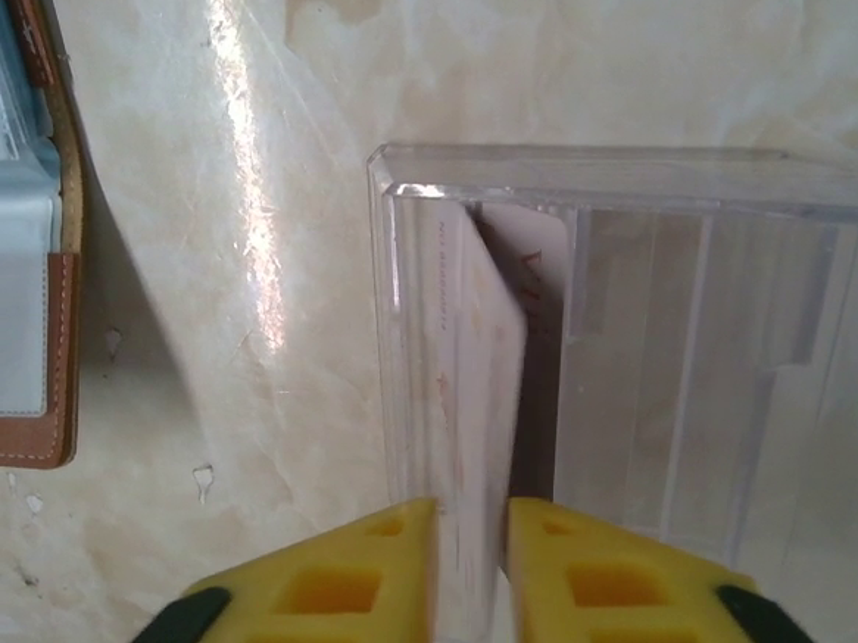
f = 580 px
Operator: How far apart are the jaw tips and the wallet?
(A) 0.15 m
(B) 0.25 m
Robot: A
